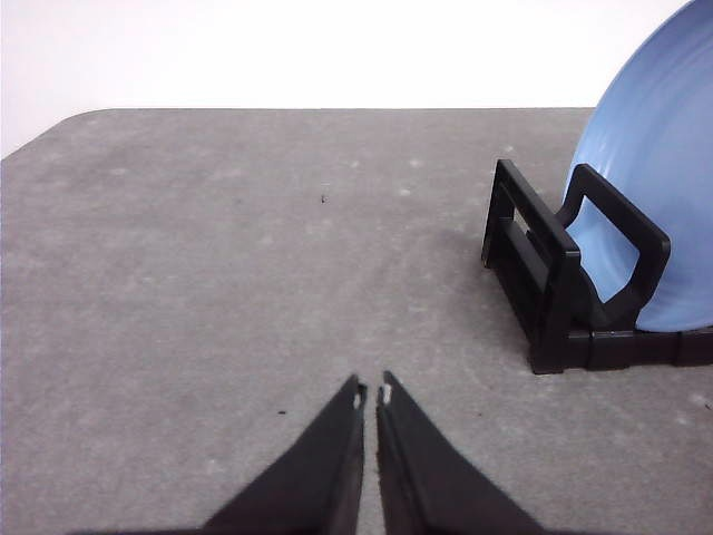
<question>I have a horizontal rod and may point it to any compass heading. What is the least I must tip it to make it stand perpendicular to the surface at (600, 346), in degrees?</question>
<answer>7</answer>
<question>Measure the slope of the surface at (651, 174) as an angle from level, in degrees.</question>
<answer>68</answer>
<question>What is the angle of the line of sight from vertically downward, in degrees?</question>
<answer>56</answer>
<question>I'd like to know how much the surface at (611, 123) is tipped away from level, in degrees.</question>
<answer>62</answer>
